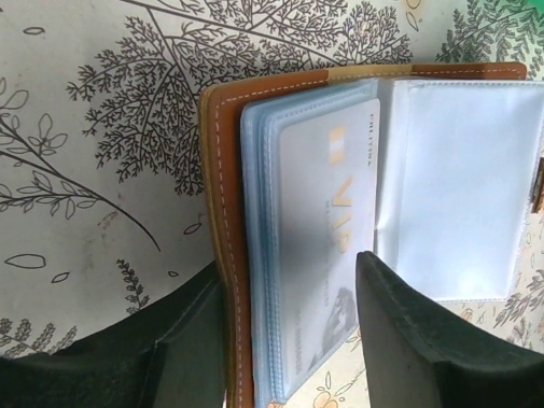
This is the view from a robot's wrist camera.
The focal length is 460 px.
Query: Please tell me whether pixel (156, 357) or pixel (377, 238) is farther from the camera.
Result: Pixel (377, 238).
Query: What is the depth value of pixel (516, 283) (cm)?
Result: 29.5 centimetres.
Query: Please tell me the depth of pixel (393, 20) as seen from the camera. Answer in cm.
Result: 16.2 centimetres.
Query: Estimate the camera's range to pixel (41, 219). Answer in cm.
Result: 11.4 centimetres.
